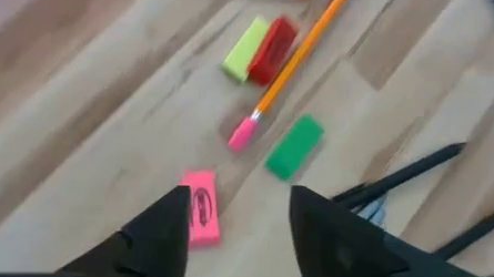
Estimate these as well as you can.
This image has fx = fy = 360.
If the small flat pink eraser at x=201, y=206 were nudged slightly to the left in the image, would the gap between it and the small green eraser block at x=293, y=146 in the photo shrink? No
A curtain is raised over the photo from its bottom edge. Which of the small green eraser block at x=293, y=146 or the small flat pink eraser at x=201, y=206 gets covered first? The small flat pink eraser
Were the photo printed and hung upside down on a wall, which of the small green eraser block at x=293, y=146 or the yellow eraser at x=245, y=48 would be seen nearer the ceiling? The small green eraser block
